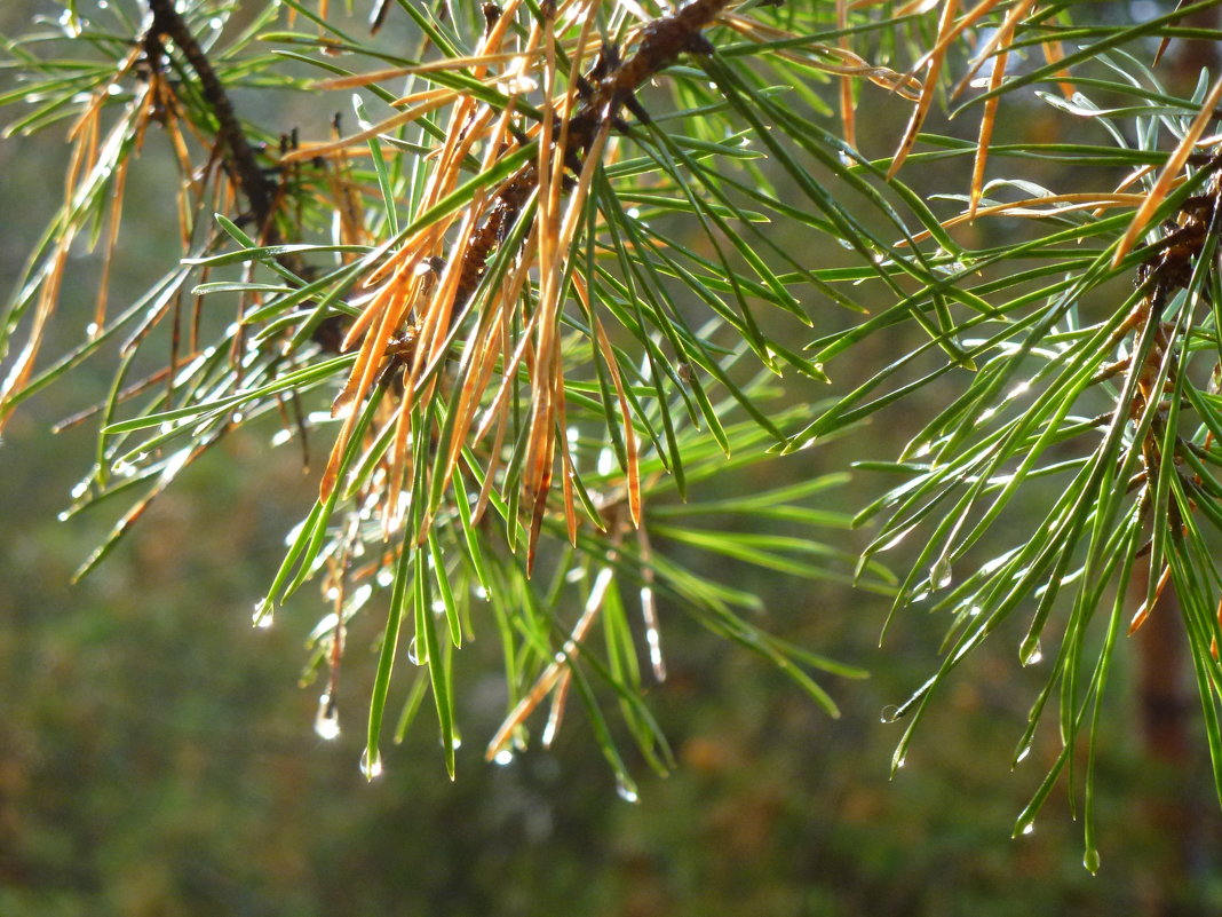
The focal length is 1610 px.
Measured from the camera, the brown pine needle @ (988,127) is 28.4 cm away.
